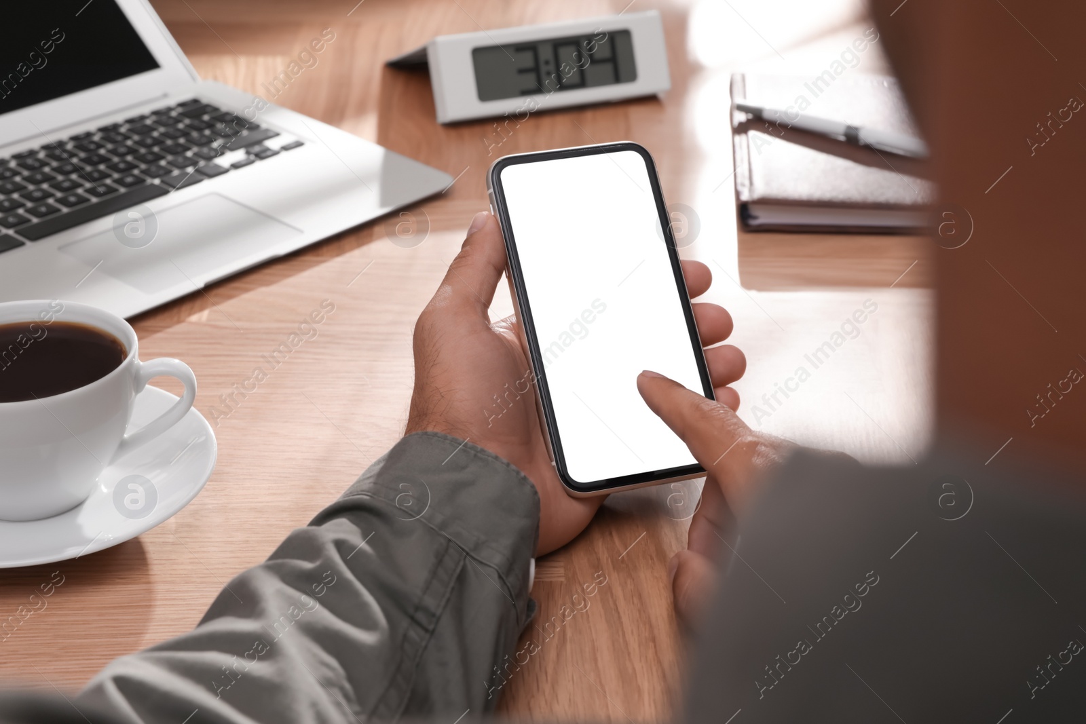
Regardless of how they appear in the image, the bigger of the white clock casing at (464, 72) and the smartphone at (597, 309) is the white clock casing.
The estimated depth of the shirt cuff at (463, 501) from the camera is 41.3 cm.
In this image, the depth of the white clock casing at (464, 72) is roughly 70.2 cm.
